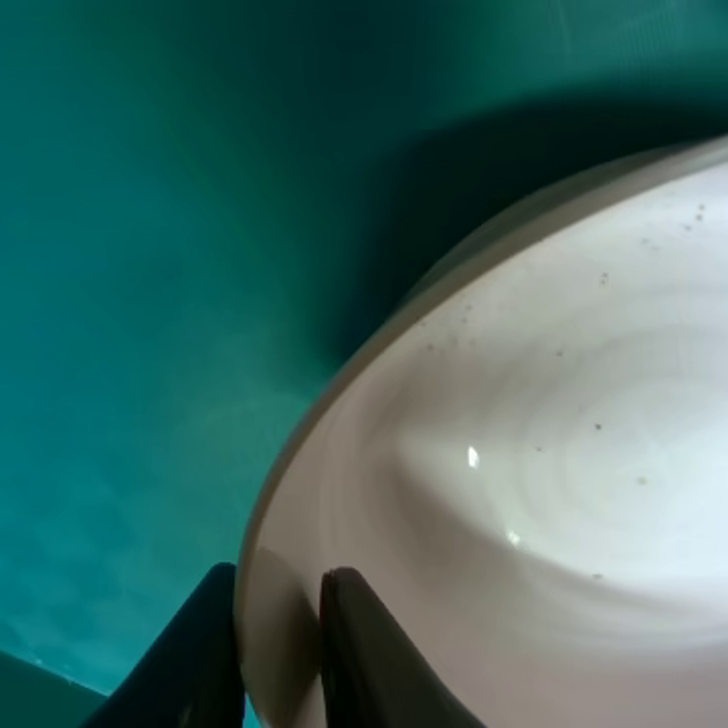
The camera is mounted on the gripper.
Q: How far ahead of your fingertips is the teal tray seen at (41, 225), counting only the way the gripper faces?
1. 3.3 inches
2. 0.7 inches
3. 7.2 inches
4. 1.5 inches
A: 4
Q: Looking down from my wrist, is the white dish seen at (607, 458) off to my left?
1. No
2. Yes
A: 1
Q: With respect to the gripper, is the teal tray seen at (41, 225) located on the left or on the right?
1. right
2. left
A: 2
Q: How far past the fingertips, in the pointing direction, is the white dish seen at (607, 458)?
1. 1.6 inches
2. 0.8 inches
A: 2
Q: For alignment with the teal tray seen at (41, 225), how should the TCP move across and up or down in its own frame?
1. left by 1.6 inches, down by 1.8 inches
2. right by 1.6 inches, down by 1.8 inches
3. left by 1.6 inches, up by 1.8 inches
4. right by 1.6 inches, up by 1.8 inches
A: 3
